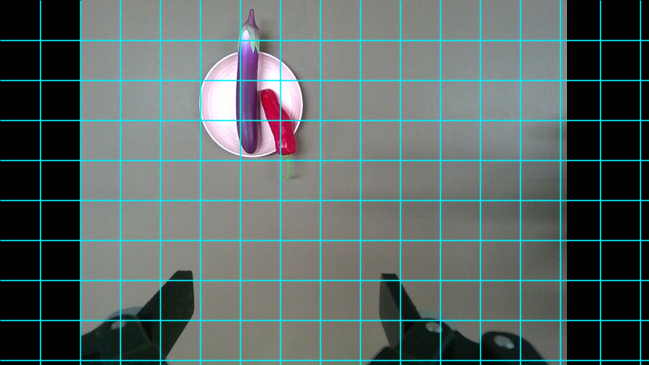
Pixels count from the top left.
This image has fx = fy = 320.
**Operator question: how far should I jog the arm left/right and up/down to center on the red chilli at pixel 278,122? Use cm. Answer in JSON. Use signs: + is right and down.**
{"right_cm": -4.3, "down_cm": -11.5}

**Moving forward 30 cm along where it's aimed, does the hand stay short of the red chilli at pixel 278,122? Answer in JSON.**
{"estimate": true}

